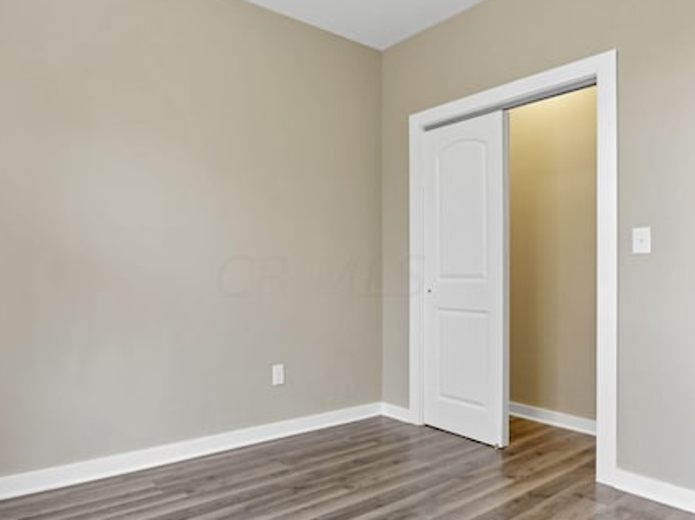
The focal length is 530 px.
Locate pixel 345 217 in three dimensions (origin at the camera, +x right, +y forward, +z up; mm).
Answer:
(-19, 3706, 295)

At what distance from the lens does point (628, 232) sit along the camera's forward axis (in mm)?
2566

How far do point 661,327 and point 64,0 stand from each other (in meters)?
3.19

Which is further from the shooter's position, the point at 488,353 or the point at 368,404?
the point at 368,404

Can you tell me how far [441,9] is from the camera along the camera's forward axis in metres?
3.37

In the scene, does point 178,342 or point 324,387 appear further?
point 324,387

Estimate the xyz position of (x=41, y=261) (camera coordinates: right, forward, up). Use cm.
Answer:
(-144, 242, -1)

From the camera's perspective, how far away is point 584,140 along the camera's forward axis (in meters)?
3.61

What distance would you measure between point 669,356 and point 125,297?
2605 mm

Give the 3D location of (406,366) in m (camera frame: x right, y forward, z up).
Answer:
(0.41, 3.72, -0.75)

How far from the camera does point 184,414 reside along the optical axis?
2885 mm

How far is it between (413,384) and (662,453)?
1555 millimetres

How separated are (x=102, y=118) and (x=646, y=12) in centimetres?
264

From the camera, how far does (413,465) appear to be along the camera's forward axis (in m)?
2.84

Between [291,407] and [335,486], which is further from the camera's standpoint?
[291,407]

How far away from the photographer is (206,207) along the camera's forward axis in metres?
2.99

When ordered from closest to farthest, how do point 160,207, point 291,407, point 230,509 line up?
point 230,509 → point 160,207 → point 291,407

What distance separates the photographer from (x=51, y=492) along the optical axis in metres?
2.38

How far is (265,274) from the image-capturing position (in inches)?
128

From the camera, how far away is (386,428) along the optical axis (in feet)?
11.5

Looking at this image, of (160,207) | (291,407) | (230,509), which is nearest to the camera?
(230,509)

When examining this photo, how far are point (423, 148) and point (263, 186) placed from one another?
114 centimetres

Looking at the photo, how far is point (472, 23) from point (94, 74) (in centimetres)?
221
